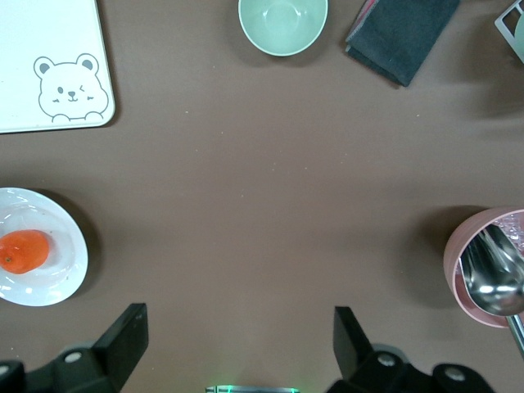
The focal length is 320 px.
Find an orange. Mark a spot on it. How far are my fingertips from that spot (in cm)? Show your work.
Where the fingertips would meet: pixel (243, 313), depth ≈ 16.4 cm
Orange: pixel (24, 249), depth ≈ 52.7 cm
Forward = object depth − fingertip depth = 52.7 − 16.4 = 36.3 cm
Right of the fingertips ≈ -39.1 cm
Down from the fingertips ≈ 2.7 cm
Total distance = √(forward² + right² + down²) = √(36.3² + (-39.1)² + 2.7²) = 53.4 cm
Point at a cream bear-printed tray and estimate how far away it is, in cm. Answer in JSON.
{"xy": [55, 81], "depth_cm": 50.5}
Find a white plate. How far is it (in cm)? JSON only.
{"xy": [46, 286], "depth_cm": 58.9}
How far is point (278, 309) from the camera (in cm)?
60.5
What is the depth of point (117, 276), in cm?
59.7
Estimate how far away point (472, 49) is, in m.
0.478
